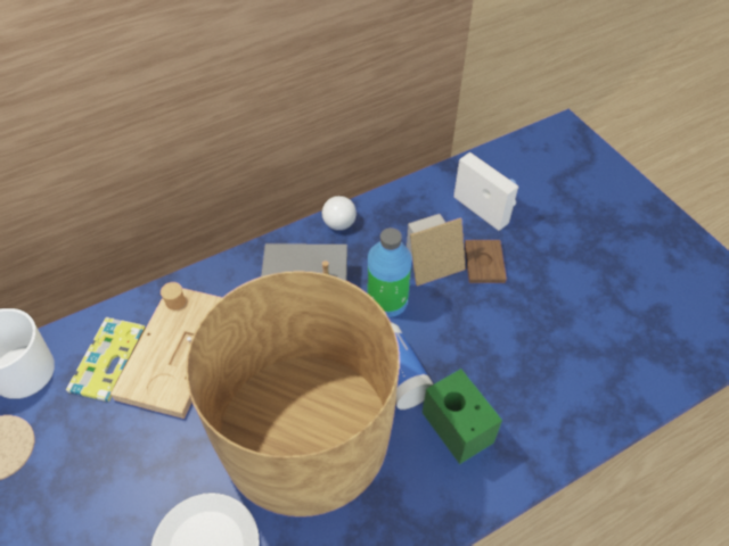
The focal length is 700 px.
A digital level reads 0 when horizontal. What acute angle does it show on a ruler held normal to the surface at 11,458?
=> 90°
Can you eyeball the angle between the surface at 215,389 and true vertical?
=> 2°
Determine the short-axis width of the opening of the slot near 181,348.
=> 16 mm
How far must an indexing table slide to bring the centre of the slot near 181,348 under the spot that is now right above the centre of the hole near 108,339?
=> 118 mm
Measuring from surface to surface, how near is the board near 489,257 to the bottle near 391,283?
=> 106 mm
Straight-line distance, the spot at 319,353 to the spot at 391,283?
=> 148 mm
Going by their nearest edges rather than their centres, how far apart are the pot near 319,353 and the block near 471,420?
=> 47 mm
